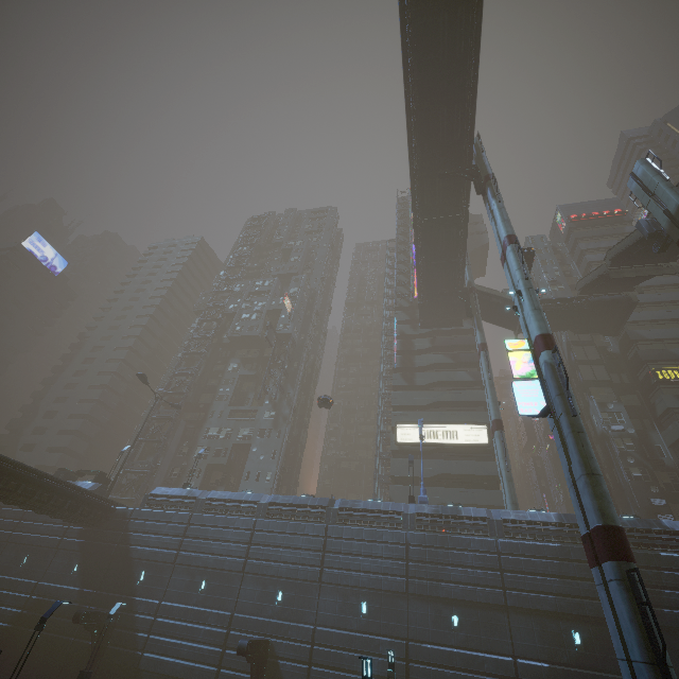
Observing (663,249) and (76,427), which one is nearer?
(663,249)

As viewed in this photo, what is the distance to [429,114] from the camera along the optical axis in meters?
29.6

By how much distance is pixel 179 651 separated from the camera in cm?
2294

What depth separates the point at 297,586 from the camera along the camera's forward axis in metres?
24.0

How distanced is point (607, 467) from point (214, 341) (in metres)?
60.4

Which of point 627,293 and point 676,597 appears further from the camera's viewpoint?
point 627,293

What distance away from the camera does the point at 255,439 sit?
4847 centimetres

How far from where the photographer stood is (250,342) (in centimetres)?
5988

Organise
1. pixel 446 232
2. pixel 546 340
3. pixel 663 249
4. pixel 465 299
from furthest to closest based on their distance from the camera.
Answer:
pixel 465 299, pixel 446 232, pixel 663 249, pixel 546 340

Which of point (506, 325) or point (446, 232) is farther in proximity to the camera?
point (506, 325)

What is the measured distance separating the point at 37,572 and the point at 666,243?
5650 centimetres

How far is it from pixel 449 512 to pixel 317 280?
2038 inches

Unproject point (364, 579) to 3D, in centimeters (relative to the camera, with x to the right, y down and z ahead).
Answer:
(171, 1646, 2325)

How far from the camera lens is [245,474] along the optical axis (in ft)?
149

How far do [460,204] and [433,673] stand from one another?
124 feet

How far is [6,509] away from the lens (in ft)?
109

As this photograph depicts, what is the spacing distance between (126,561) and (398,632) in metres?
22.0

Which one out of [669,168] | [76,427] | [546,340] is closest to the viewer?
[546,340]

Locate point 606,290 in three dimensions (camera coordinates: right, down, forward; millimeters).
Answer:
(30701, -5676, 39062)

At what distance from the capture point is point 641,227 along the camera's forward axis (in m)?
26.1

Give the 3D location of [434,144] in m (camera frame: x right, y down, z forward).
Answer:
(8.78, -18.01, 31.41)

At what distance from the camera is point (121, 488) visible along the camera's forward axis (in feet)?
153

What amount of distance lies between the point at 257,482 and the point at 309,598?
2265 cm
